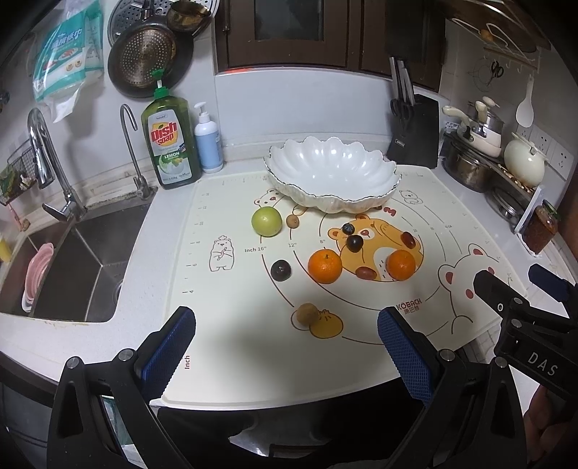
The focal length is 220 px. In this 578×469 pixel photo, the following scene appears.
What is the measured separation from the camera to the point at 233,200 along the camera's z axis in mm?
443

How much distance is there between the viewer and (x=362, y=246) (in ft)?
1.16

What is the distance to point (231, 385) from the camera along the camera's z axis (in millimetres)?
208

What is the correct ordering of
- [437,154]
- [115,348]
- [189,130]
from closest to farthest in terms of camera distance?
[115,348]
[189,130]
[437,154]

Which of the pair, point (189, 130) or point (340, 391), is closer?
point (340, 391)

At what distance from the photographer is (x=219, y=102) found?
0.46 meters

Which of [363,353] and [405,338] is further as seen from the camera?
[363,353]

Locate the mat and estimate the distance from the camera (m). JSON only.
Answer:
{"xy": [231, 346], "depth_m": 0.242}

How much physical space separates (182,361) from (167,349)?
0.646 ft

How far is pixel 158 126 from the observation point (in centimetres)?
36.6

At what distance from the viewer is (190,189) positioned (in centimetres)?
48.0

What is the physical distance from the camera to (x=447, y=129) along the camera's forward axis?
1.734 ft

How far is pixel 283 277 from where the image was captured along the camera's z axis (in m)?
0.30

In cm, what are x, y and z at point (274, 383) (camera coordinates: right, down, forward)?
(-1.3, 15.4, 21.2)

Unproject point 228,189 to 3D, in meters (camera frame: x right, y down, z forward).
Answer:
(-0.130, -0.124, 0.473)

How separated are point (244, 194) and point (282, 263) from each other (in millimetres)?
221

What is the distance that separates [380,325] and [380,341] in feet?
0.57

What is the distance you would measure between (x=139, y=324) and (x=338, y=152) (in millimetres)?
553
